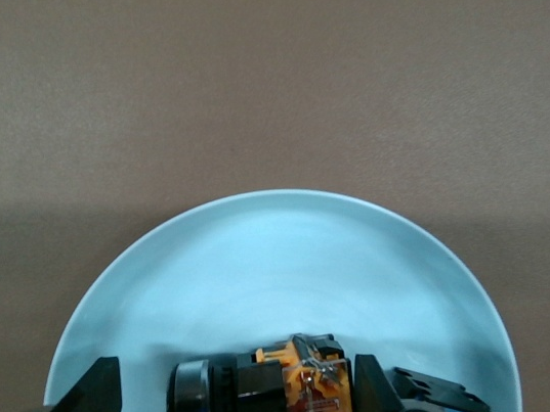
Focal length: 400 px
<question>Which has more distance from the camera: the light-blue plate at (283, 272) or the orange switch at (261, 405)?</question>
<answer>The light-blue plate, it's more distant.</answer>
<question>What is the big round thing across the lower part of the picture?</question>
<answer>A light-blue plate</answer>
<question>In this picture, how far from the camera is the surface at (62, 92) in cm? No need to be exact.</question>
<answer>Looks like 16 centimeters.</answer>
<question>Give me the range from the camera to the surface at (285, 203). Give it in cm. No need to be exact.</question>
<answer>Estimated at 16 centimeters.</answer>
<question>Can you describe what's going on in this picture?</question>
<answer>A pale blue plate sits on a plain brown surface. At the bottom edge, a black and orange device with a clear part is in view over the plate, with black gripper fingers on either side.</answer>
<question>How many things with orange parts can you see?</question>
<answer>Just one</answer>
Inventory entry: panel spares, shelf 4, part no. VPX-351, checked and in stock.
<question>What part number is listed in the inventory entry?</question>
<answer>VPX-351</answer>
